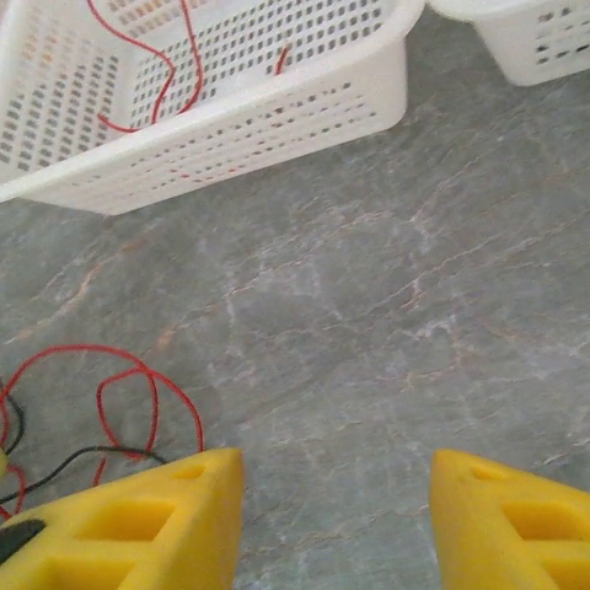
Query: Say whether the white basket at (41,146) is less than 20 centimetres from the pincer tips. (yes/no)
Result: no
